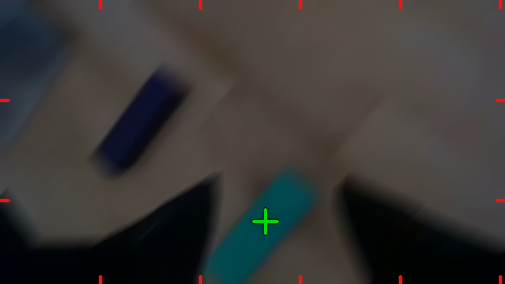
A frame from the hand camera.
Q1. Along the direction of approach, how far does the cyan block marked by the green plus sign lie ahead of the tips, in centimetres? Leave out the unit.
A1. 2.6

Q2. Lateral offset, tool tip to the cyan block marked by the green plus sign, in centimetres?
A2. left: 0.4

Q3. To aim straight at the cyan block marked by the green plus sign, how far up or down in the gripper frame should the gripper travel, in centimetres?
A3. down: 3.7

